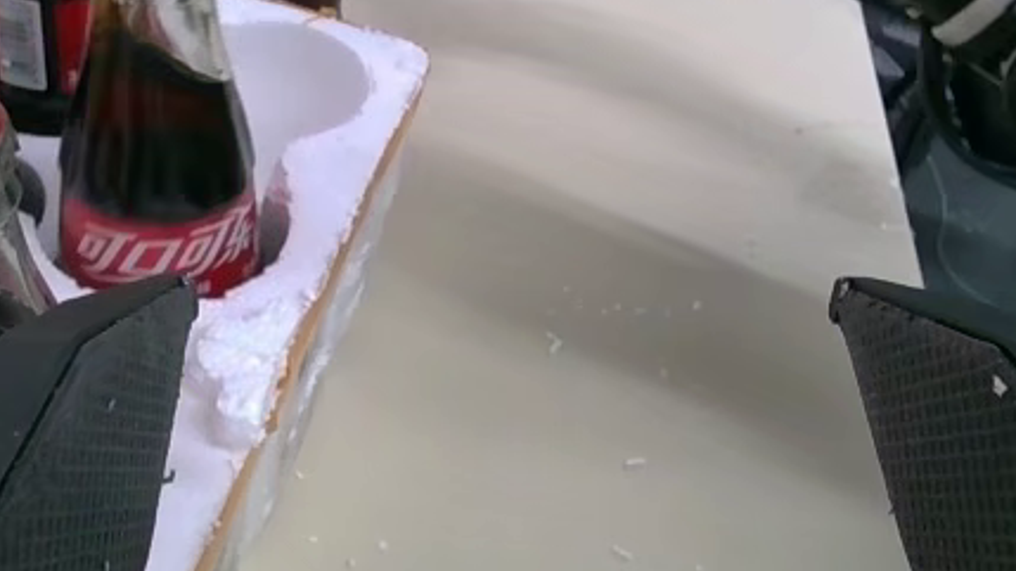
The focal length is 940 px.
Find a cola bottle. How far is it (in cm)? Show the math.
Position in the image: (159, 202)
Opposite edges: (76, 88), (235, 88)
Size in pixels = 235 − 76 = 159 px
Physical size ≈ 3.7 cm
Depth = focal length × physical size ÷ size in pixels = 940 × 3.7 ÷ 159 = 21.9 cm
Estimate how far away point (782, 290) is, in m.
0.422
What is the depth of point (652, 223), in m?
0.443
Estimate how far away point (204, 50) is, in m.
0.218
